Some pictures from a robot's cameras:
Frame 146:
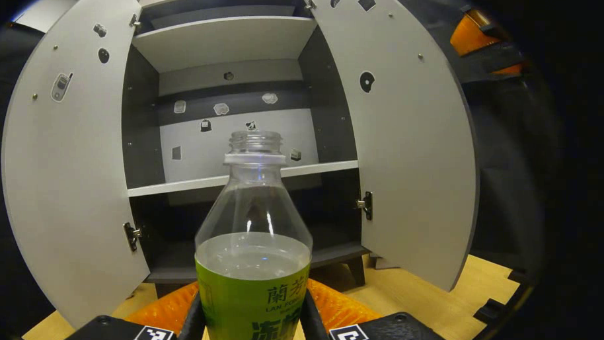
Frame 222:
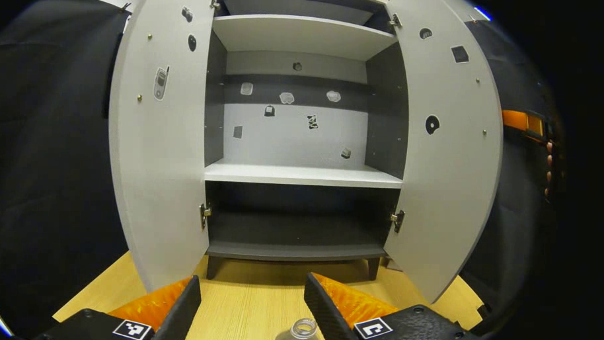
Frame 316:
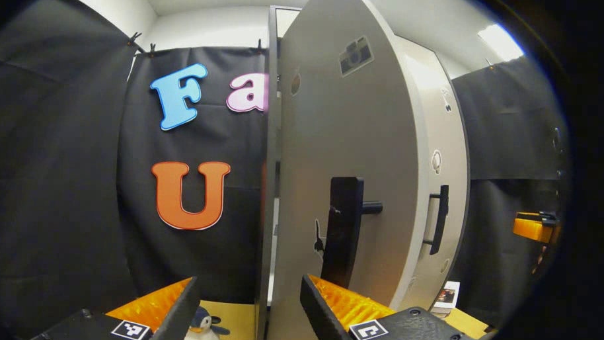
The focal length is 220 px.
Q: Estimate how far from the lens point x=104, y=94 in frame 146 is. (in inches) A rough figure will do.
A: 9 inches from the camera.
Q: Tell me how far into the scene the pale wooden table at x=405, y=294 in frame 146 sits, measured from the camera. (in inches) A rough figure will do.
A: 14 inches from the camera.
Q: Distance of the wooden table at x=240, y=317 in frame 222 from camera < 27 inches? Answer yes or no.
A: yes
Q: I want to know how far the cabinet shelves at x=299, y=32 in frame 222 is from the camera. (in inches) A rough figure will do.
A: That's 19 inches.
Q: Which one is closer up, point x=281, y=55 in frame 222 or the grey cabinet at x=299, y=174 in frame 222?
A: The grey cabinet at x=299, y=174 in frame 222, by the look of it.
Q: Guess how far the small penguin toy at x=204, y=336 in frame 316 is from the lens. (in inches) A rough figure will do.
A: Looks like 14 inches.
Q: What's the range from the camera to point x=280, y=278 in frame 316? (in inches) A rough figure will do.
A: Close to 14 inches.
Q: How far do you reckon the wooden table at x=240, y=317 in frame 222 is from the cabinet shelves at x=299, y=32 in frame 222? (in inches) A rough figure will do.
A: Roughly 33 inches.
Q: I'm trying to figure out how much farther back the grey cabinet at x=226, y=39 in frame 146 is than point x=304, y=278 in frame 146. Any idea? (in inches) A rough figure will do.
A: By about 15 inches.
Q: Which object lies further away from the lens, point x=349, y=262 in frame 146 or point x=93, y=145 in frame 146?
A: The more distant is point x=349, y=262 in frame 146.
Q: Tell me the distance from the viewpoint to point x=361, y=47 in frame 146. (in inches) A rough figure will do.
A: Point x=361, y=47 in frame 146 sits about 13 inches away.
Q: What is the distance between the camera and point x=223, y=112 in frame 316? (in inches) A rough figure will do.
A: The camera is 33 inches from point x=223, y=112 in frame 316.
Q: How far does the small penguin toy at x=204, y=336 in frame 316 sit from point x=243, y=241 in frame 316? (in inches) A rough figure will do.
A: Best guess: 20 inches.
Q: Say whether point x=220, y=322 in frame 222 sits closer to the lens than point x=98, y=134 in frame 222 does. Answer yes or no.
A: yes
